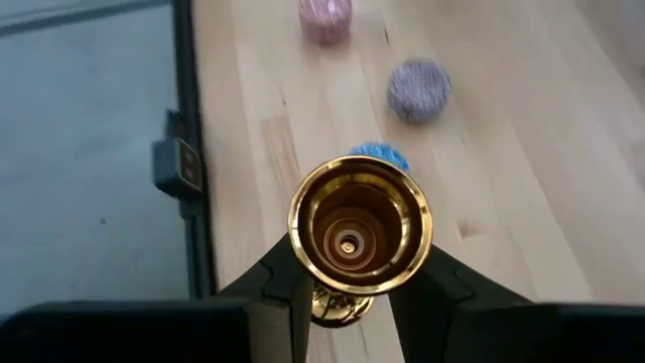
In reality, the shiny brass candlestick holder is 1.3 in wide.
From where the picture was taken, the shiny brass candlestick holder is about 3.6 in away.
